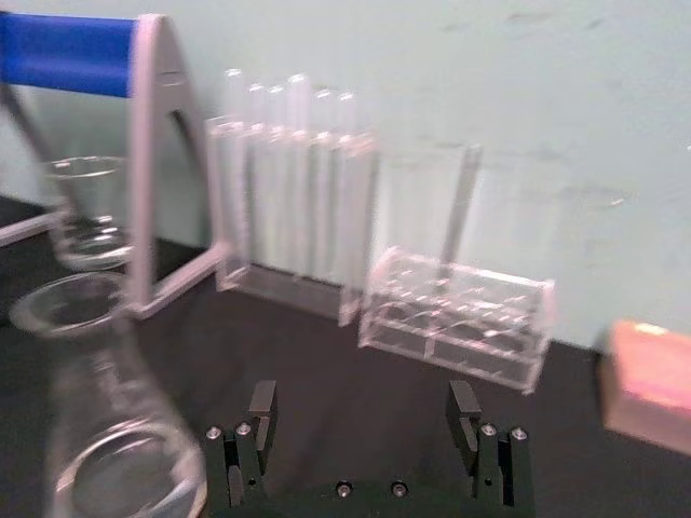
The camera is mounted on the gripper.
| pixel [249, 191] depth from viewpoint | 47 cm |
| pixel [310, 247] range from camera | 50 cm |
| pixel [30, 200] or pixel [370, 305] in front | pixel [370, 305] |
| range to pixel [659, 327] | 38 cm |
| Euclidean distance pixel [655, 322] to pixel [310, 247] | 35 cm |
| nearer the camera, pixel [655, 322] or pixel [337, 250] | pixel [655, 322] |
